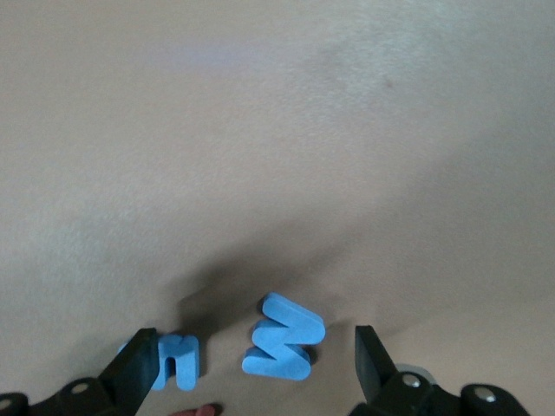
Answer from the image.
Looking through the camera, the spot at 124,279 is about 158 millimeters away.
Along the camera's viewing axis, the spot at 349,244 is 156 millimeters out.
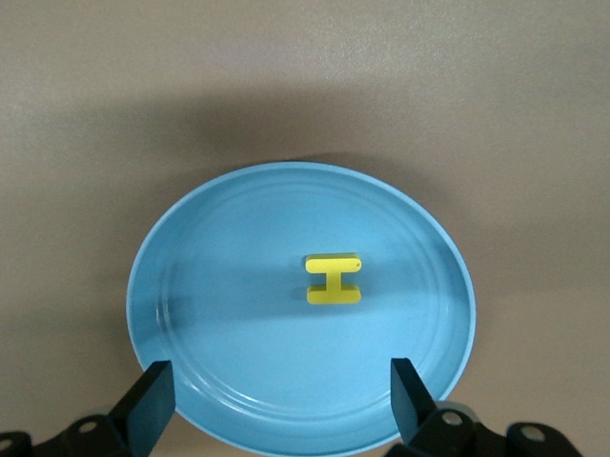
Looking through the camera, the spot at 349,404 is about 248 millimeters away.
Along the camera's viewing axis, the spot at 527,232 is 211 millimeters out.
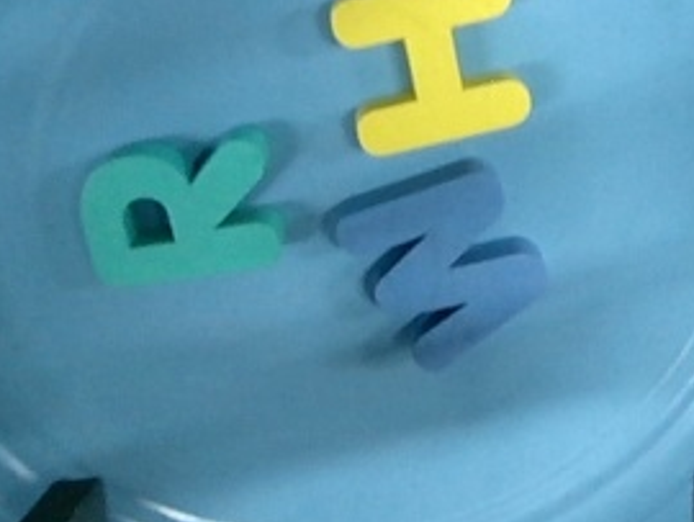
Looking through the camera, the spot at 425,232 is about 189 millimeters away.
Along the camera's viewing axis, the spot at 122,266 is 188 millimeters out.
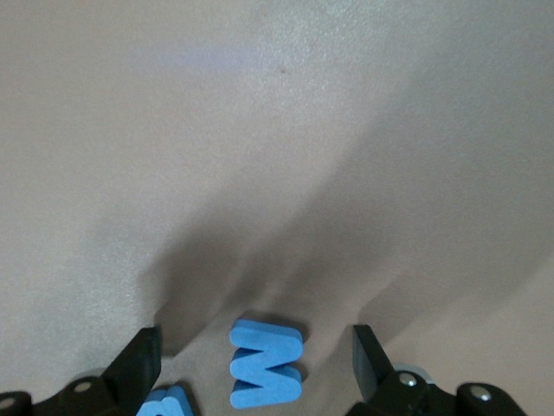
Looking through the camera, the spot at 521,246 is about 144 millimeters away.
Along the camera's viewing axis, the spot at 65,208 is 143 millimeters out.
